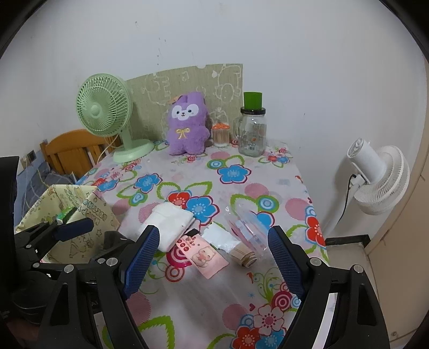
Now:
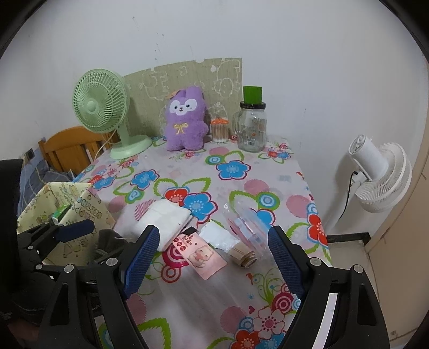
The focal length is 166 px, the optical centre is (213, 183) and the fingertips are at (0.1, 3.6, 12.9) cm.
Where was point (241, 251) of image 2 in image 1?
[242, 251]
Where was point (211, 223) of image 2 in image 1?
[213, 225]
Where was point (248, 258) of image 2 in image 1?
[248, 258]
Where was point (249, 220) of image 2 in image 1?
[250, 222]
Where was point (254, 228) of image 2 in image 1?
[254, 229]
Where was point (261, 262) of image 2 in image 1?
[261, 262]
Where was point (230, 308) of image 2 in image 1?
[232, 306]
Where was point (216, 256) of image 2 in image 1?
[218, 256]
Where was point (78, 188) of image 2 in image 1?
[84, 191]
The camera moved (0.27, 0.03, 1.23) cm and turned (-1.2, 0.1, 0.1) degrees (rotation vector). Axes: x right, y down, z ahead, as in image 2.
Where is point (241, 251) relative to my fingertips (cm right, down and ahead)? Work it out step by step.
In image 1: (242, 251)
Lens distortion: small
Corrected for the turn = (242, 251) rotated by (1.2, -0.1, -0.1) degrees = (242, 247)
Parallax in y = 247 - 251 = -4 px, too small to triangulate
Estimated depth ≈ 20.1 cm
Right of the camera ≈ 3.7 cm
Down from the camera ≈ 8.8 cm
From the fingertips = (right, down, depth) - fingertips = (3.7, 8.8, 20.1) - (0.1, 3.6, 12.9) = (3.6, 5.2, 7.2) cm
Between the fingers? no
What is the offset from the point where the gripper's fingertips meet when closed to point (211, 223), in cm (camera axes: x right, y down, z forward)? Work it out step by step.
In image 1: (213, 225)
Lens distortion: small
Corrected for the turn = (213, 225) rotated by (1.2, -0.1, -0.1) degrees = (213, 221)
Parallax in x = 213 - 211 = 2 px, too small to triangulate
Estimated depth ≈ 24.8 cm
Right of the camera = (x - centre x) · depth / focal length = (211 - 213) · 24.8 / 166 = -0.3 cm
Down from the camera = (y - centre y) · depth / focal length = (223 - 183) · 24.8 / 166 = 6.0 cm
From the fingertips = (right, down, depth) - fingertips = (-0.3, 6.0, 24.8) - (0.1, 3.6, 12.9) = (-0.4, 2.4, 11.9) cm
Between the fingers? no
